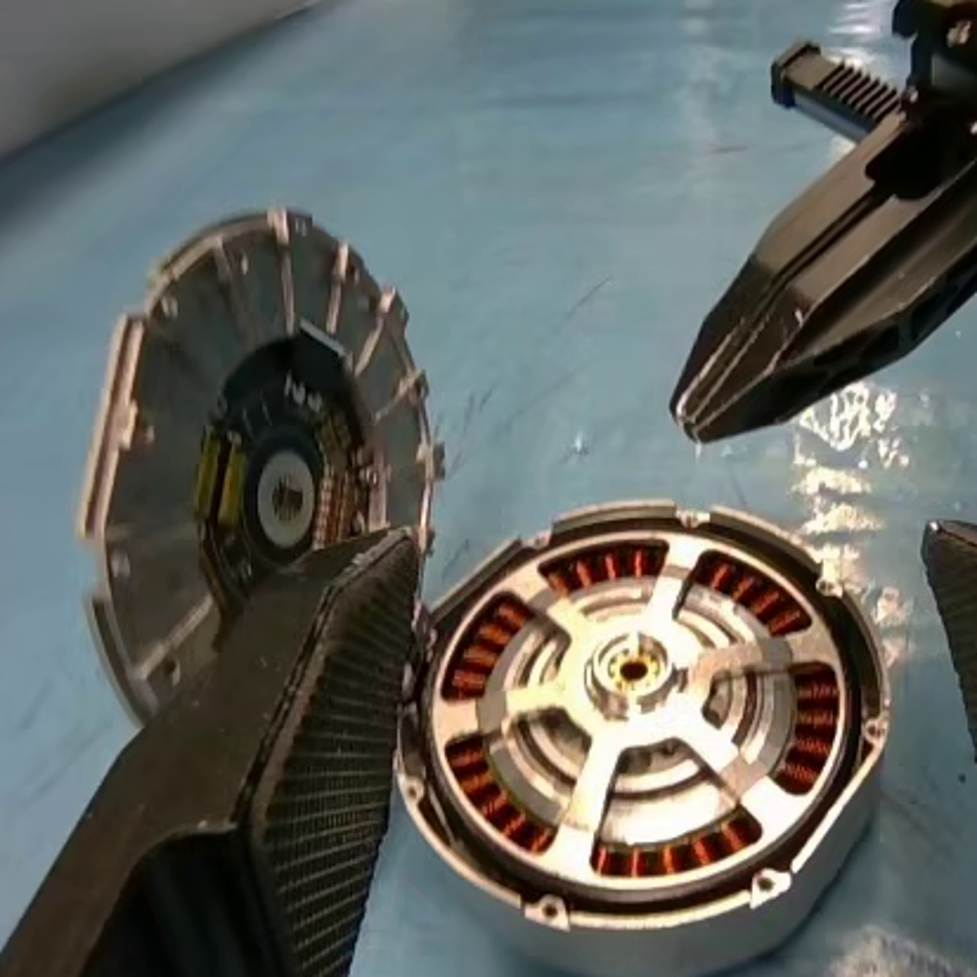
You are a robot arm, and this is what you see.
[INFO] the motor housing at (x=786, y=831)_width: 0.086 m
[INFO] lens-to-spoked rotor at (x=632, y=680) distance: 0.181 m
